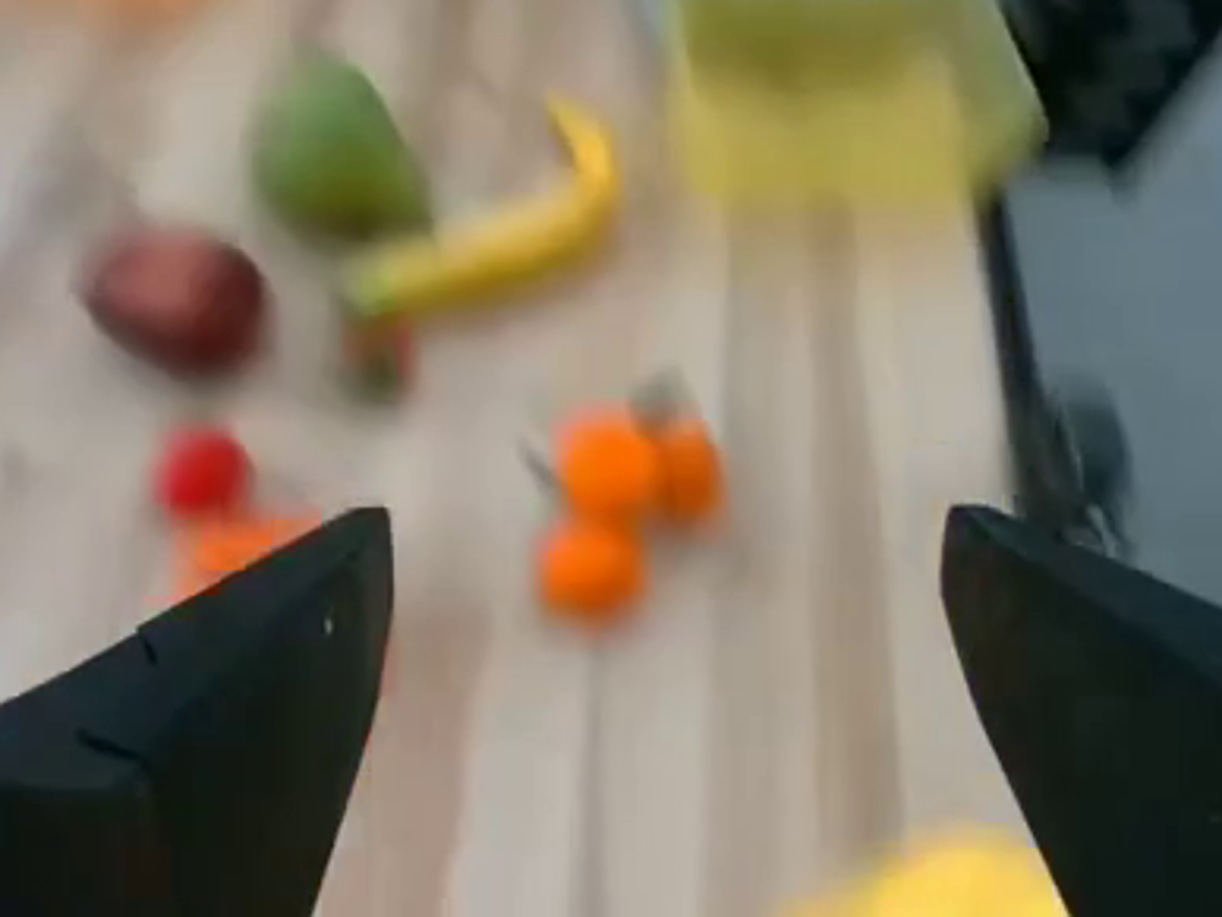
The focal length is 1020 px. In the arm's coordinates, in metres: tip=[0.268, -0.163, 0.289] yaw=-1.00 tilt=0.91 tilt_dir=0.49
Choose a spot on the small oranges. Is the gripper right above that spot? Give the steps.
Small oranges: pixel (606, 499)
Going straight down, the gripper lands at: (520, 866)
Offset right in the picture ≈ 0.028 m
Offset up in the picture ≈ 0.129 m
Picture right, in the arm's axes = (cos(yaw), sin(yaw)) = (cos(-1.00), sin(-1.00)) = (0.540, -0.841)
Picture up, in the arm's axes = (-sin(yaw), cos(yaw)) = (0.841, 0.540)
Move = offset right * picture right + offset up * picture up = 0.028 * (0.540, -0.841) + 0.129 * (0.841, 0.540) = (0.124, 0.046) m
Target = tip + move = (0.268, -0.163) + (0.124, 0.046) = (0.392, -0.117) m
Distance to move = sqrt(0.124^2 + 0.046^2) = 0.132 m
Lined up (within 0.02 m)? 0.132 >= 0.02, so no
